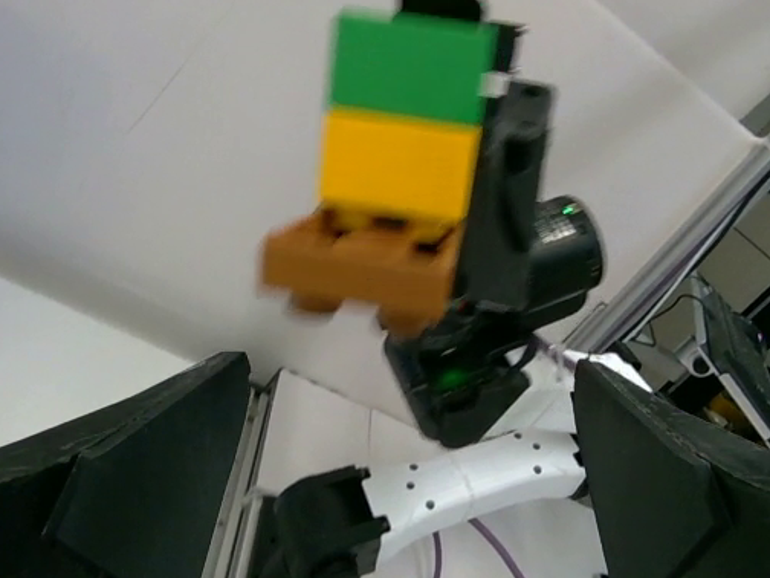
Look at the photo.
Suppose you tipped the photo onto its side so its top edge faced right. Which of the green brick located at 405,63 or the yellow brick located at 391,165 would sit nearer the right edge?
the green brick
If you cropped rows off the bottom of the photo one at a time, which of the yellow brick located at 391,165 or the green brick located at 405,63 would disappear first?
the yellow brick
